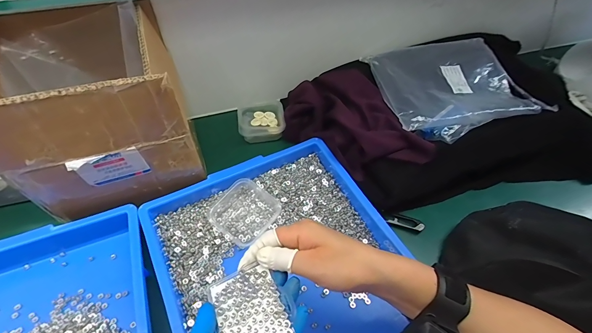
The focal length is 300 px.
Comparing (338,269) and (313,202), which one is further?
(313,202)

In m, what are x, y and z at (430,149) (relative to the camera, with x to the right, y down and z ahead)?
(0.194, -0.025, 0.438)

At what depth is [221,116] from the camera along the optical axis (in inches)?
21.90

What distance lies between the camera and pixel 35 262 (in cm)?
40.4

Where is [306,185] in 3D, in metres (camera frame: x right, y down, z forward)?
(0.016, 0.030, 0.473)

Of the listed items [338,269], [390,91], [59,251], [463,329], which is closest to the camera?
[338,269]

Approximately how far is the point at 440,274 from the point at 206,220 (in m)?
0.307

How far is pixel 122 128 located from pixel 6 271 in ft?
0.865

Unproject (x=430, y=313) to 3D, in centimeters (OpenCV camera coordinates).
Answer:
(12.2, 13.4, 27.5)

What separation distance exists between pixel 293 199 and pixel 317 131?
12.7 centimetres

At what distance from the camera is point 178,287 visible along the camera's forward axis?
0.384 meters

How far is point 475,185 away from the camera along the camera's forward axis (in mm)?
495

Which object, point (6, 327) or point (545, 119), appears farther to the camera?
point (545, 119)

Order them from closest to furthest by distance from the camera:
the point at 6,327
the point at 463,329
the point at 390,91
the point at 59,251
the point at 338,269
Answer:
1. the point at 338,269
2. the point at 463,329
3. the point at 6,327
4. the point at 59,251
5. the point at 390,91

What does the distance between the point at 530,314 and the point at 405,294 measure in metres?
0.139

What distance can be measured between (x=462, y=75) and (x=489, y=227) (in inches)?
11.42

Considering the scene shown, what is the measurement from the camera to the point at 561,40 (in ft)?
2.479

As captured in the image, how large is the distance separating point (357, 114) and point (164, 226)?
1.083 ft

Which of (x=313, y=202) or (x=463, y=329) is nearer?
(x=463, y=329)

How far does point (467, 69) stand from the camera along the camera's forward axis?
56.2cm

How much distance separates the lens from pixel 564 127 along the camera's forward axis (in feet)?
1.778

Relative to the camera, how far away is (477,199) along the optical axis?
49.5 centimetres

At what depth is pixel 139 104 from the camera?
0.325m
